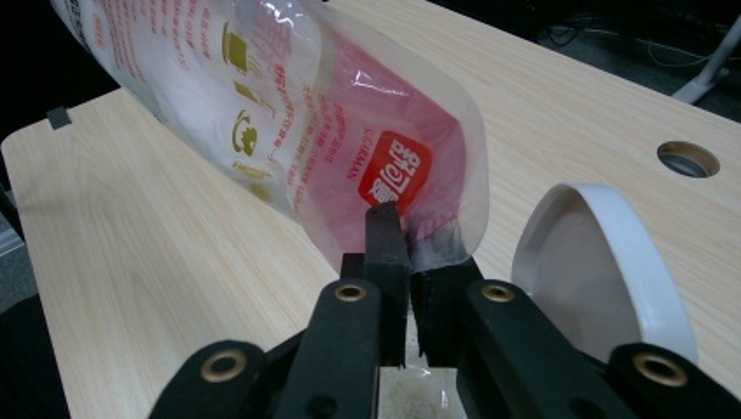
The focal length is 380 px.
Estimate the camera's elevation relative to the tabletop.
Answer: Around 266mm.
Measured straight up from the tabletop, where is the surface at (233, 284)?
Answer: Around 0mm.
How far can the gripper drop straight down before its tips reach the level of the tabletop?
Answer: Around 174mm.
